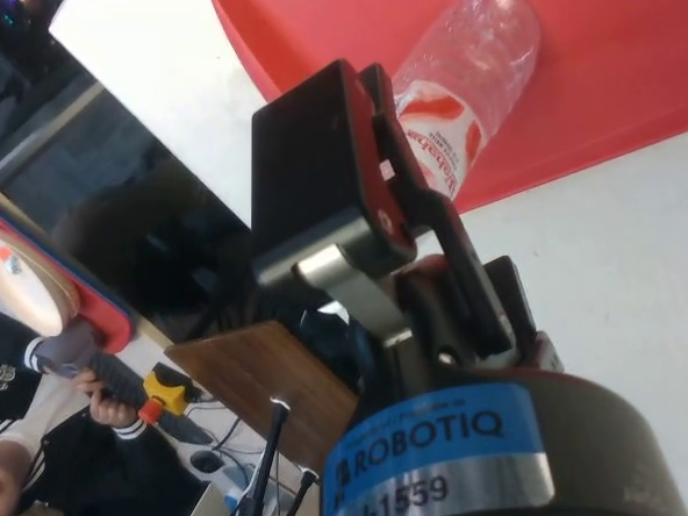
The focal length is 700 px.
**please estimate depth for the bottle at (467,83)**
368 mm

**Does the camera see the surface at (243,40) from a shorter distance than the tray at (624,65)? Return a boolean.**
False

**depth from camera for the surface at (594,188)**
503 mm

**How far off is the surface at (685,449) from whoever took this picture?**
681 mm

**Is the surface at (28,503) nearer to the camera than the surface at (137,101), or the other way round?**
The surface at (137,101)

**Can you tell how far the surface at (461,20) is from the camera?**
399 mm

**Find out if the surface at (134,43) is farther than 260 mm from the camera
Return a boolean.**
True

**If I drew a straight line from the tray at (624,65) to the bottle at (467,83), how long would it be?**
117 mm

